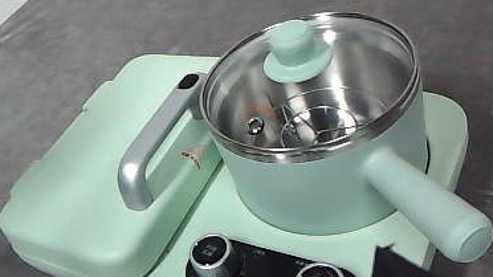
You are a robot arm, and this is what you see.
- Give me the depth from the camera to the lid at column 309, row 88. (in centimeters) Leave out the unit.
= 42.8
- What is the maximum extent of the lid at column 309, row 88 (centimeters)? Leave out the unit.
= 15.0
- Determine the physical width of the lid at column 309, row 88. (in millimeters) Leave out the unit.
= 96
